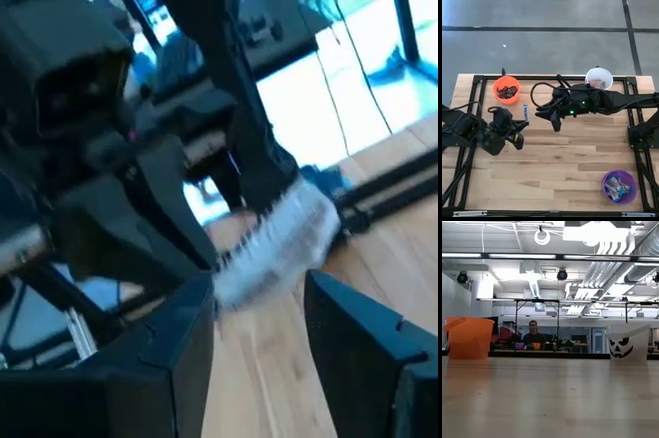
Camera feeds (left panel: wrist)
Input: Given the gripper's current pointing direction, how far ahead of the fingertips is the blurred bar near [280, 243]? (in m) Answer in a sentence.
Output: The fingertips would come level with the blurred bar near [280, 243] after a forward move of 0.050 meters.
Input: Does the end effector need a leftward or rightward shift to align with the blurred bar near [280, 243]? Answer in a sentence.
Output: To reach the blurred bar near [280, 243], the hand has to go right.
